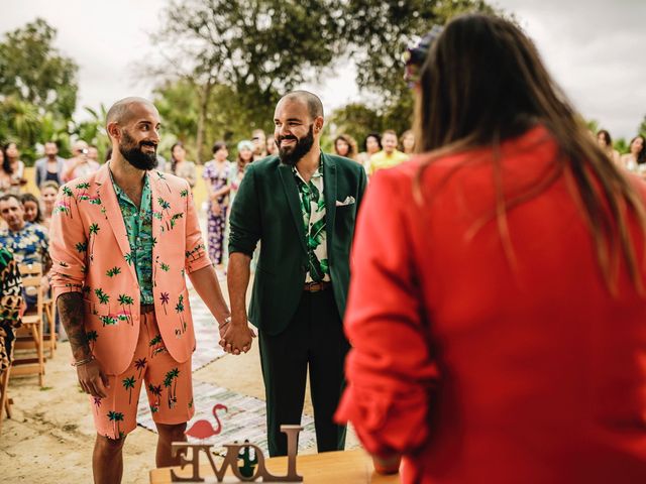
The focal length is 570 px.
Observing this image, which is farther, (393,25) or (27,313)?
(393,25)

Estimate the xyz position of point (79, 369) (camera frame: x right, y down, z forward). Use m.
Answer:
(-1.10, 0.57, 2.58)

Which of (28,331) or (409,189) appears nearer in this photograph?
(409,189)

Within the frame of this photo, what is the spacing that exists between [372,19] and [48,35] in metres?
22.5

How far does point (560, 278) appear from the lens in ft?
3.26

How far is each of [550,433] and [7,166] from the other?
10267mm

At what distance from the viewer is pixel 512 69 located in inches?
43.9

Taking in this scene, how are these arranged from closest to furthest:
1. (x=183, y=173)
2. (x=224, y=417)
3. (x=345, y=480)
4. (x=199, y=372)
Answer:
(x=345, y=480), (x=224, y=417), (x=199, y=372), (x=183, y=173)

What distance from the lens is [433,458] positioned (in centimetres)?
113

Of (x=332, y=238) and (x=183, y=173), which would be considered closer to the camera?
(x=332, y=238)

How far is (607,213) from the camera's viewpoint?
3.35ft

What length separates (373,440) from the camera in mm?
1075

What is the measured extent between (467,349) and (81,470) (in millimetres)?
3483

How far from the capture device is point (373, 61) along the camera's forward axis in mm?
22141

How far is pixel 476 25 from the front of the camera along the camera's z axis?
1.13 m

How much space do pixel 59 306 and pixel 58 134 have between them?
58.8ft

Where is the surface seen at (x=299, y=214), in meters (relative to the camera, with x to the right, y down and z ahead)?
(-0.12, -0.14, 2.85)

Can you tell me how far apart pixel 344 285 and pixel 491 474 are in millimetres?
1829

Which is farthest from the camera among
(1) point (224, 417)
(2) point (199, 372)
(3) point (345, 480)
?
(2) point (199, 372)

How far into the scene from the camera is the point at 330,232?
2893 millimetres

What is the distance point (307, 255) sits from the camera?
2832 millimetres

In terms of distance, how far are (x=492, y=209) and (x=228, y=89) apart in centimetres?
2273

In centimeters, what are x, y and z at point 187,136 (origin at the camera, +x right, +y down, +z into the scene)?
(-572, -445, 2414)
